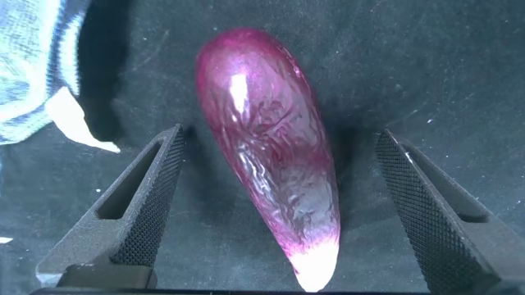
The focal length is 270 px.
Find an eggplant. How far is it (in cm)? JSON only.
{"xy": [257, 102], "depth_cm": 8.6}
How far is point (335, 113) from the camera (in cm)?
13.1
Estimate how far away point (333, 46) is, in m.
0.12
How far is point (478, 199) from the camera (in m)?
0.16
